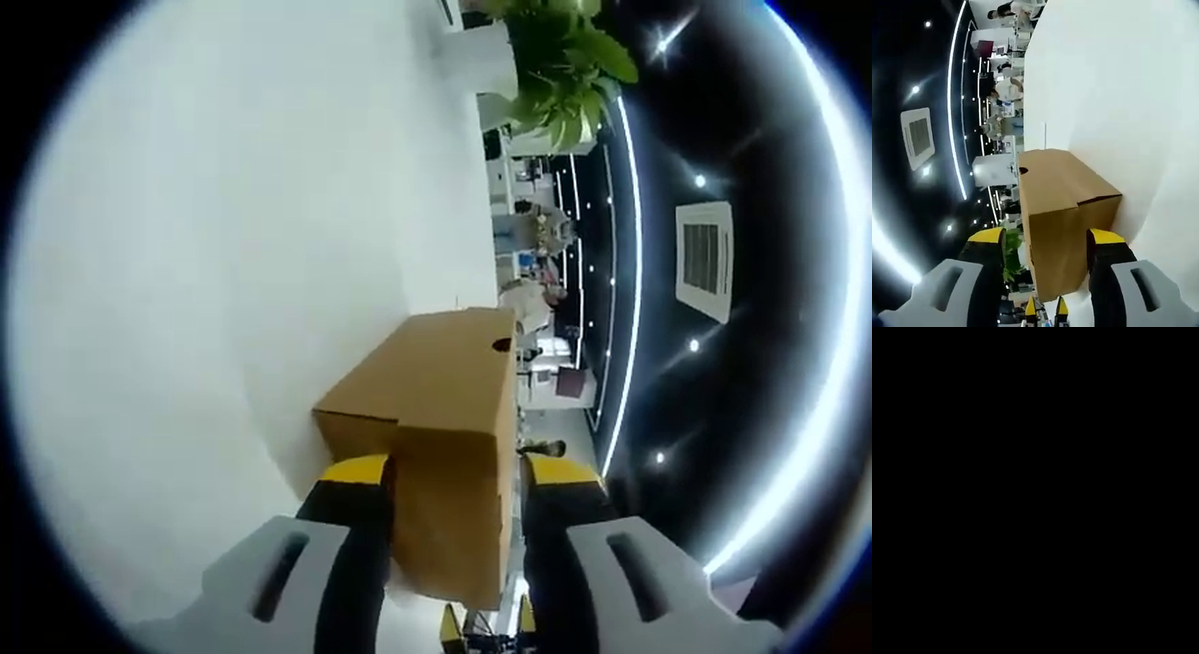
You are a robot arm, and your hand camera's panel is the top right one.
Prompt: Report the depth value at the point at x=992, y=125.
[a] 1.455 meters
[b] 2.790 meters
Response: [b]

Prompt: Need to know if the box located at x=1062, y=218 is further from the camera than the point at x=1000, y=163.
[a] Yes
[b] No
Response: [b]

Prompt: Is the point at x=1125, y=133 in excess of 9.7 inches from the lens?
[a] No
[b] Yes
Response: [a]

